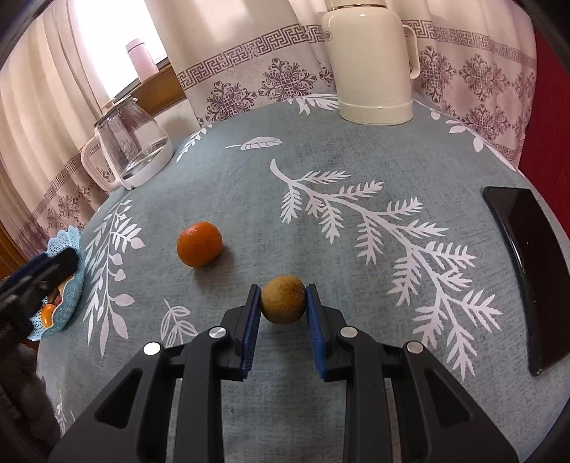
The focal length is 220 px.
<question>How far back from the lens is the spot at pixel (432, 187)?</question>
<answer>163 mm</answer>
<question>I'd like the distance from the camera to the spot at pixel (357, 148).</question>
<answer>231 mm</answer>
<question>What's the 3D distance the spot at pixel (226, 381) to the spot at pixel (262, 120)?</question>
<answer>414 mm</answer>
<question>Given the spot at pixel (226, 381) and the spot at pixel (232, 237), return the one farther from the camera.</question>
<answer>the spot at pixel (232, 237)</answer>
<question>From the spot at pixel (432, 187), how far is the spot at pixel (190, 346)?</question>
<answer>212 mm</answer>
<question>What is the distance between the camera and the spot at pixel (400, 183)?</question>
<answer>178 mm</answer>
